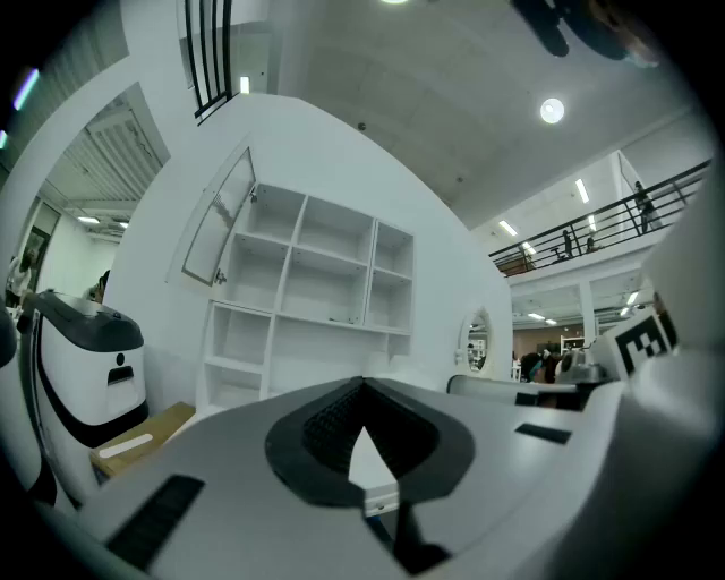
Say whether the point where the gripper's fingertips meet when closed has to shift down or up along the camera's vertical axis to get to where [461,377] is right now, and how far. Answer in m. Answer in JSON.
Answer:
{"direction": "down", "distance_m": 0.024}

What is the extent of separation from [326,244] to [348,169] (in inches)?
30.63

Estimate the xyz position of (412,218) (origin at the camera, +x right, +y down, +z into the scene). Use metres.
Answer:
(0.459, -0.661, 1.434)

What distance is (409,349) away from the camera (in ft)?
2.934

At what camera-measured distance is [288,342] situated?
90.1 cm

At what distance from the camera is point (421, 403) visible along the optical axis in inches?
2.77

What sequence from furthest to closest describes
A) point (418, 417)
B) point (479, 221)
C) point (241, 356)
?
point (479, 221)
point (241, 356)
point (418, 417)

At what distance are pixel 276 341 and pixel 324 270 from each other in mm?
501

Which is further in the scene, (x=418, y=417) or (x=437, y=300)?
(x=437, y=300)

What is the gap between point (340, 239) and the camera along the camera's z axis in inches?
44.20

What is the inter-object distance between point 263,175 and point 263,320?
40.64 inches

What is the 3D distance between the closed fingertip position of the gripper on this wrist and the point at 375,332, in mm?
1027

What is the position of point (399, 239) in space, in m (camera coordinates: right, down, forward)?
(0.253, -0.351, 1.111)

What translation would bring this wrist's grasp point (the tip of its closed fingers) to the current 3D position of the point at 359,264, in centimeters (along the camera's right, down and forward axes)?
(-1.9, -19.4, 77.0)

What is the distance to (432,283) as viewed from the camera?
1.361 m

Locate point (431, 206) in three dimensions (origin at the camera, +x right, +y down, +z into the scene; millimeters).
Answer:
(713, -875, 1587)

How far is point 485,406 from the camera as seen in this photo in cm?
5.9

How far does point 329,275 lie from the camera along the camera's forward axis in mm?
1053

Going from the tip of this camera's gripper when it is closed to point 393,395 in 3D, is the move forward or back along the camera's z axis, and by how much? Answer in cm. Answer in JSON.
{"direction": "back", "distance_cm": 2.7}

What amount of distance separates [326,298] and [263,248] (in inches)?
17.96

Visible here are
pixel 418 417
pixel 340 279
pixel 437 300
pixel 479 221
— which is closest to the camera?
pixel 418 417

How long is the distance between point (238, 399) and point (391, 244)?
1.328m

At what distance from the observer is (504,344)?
1712 millimetres

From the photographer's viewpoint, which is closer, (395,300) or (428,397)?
(428,397)

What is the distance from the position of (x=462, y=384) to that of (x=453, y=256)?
1.702 m

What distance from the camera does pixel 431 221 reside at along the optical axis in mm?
1526

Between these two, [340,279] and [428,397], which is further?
[340,279]
